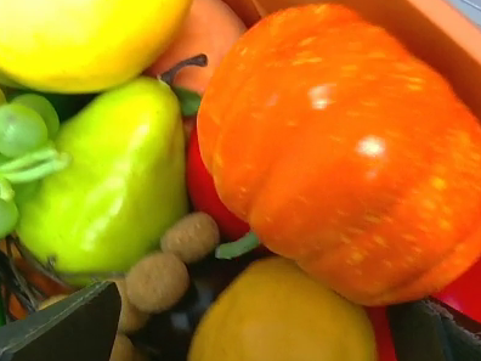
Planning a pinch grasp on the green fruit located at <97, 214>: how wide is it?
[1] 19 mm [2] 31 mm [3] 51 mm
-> [3] 51 mm
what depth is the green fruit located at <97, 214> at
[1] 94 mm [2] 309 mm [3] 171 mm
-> [3] 171 mm
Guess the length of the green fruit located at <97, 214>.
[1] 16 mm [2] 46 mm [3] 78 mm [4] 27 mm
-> [3] 78 mm
